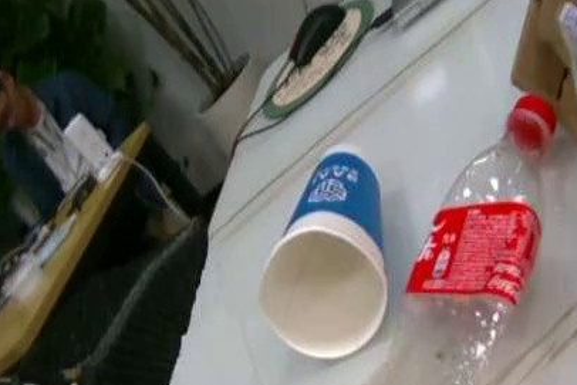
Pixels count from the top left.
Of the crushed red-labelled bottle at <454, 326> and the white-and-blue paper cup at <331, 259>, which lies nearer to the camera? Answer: The crushed red-labelled bottle is nearer the lens.
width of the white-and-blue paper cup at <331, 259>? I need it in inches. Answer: Probably around 2.9 inches.
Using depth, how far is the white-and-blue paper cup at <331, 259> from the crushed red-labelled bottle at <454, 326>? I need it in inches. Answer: The distance is about 4.3 inches.
